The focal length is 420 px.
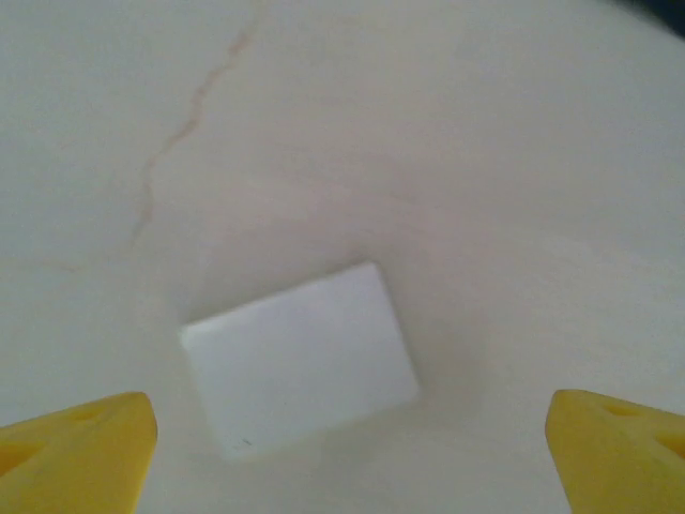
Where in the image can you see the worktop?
(482, 161)

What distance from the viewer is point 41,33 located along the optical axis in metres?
0.168

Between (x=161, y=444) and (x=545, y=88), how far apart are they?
0.645 feet

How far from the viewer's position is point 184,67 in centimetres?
16.4

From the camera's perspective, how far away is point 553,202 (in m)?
0.153

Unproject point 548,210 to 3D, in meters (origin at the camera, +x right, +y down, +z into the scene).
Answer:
(0.075, -0.016, 0.153)

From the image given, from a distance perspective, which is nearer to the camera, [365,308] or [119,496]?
[119,496]

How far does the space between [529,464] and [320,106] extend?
6.00 inches

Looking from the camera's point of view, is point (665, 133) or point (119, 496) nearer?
point (119, 496)

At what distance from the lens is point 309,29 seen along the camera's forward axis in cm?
16.1

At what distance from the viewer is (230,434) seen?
0.157 meters

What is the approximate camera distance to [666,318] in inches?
5.87

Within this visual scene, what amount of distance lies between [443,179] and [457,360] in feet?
0.219

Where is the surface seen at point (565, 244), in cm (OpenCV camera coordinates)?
(8.1, -0.4, 15.3)

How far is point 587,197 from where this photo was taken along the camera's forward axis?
0.501 ft

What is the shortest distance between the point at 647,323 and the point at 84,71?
0.234 m

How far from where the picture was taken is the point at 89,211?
164mm
